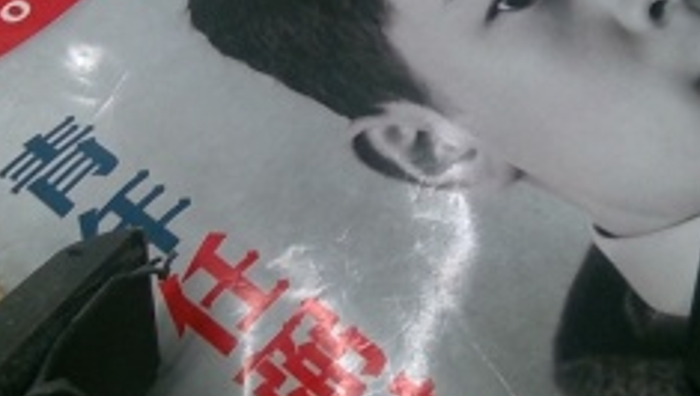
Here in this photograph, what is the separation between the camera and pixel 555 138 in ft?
0.39

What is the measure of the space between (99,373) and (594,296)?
7.5 cm

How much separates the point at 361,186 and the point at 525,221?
29 millimetres

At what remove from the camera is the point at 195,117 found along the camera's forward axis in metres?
0.12

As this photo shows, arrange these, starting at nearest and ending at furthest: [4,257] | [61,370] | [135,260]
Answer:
1. [61,370]
2. [135,260]
3. [4,257]

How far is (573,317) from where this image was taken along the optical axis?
102 mm

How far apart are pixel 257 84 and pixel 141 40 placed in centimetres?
2.8

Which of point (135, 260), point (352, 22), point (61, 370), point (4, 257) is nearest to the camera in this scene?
point (61, 370)

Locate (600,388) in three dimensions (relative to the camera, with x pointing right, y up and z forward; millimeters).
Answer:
(38, -29, 96)

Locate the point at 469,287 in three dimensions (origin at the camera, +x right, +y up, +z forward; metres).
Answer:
(0.019, -0.015, 0.105)

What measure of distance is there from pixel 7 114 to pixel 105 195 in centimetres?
2.9

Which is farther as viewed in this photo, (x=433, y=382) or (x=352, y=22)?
(x=352, y=22)

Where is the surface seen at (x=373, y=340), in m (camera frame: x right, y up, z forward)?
(0.004, -0.022, 0.100)

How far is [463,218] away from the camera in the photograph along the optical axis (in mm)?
111

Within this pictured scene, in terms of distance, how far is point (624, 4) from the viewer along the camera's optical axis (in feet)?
0.44

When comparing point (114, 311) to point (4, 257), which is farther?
point (4, 257)

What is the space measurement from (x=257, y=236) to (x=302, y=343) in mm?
20

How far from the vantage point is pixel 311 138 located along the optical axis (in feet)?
0.39

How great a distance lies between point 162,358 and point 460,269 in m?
0.05

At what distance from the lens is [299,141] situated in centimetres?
11.9

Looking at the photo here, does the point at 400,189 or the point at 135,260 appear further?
the point at 400,189

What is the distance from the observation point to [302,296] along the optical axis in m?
0.10

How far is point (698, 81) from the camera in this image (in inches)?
4.86
